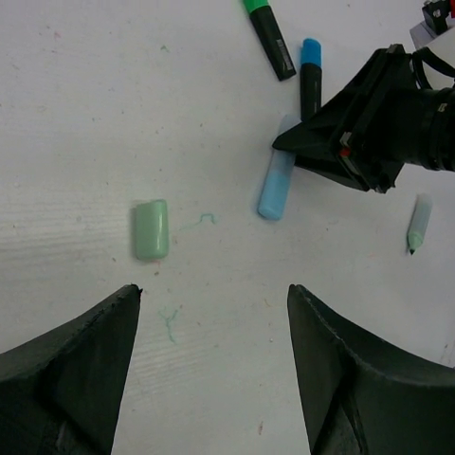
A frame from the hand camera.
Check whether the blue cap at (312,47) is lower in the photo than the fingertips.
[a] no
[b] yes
a

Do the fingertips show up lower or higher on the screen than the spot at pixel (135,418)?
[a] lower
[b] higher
b

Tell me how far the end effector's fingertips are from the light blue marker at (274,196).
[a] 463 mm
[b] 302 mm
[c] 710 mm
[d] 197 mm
d

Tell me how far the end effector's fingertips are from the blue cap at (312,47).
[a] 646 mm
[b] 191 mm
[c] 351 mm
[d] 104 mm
c

